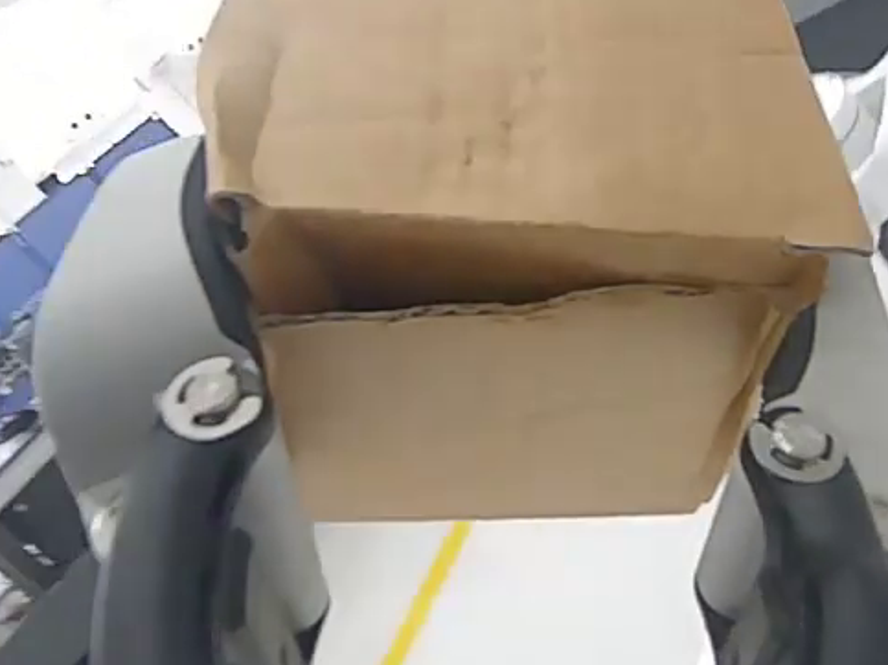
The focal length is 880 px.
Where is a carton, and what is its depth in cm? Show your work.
Location: (504, 199)
Edges: (219, 197), (855, 197)
Apparent size = 855 - 219 = 636 px
Actual size: about 7.4 cm
Depth = focal length * actual size / apparent size = 880 * 7.4 / 636 = 10.2 cm
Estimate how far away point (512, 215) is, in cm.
9.8
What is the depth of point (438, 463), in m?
0.130
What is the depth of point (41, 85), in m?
7.503
